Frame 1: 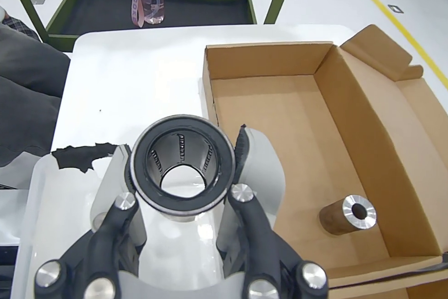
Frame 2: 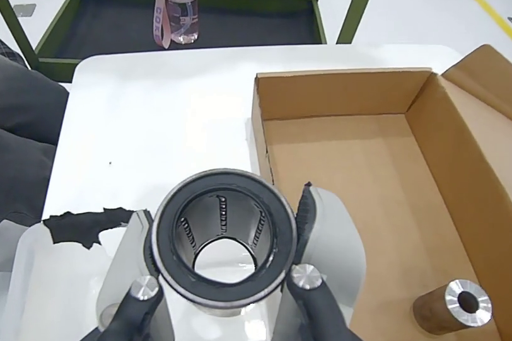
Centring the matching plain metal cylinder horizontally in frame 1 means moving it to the left.
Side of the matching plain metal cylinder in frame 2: right.
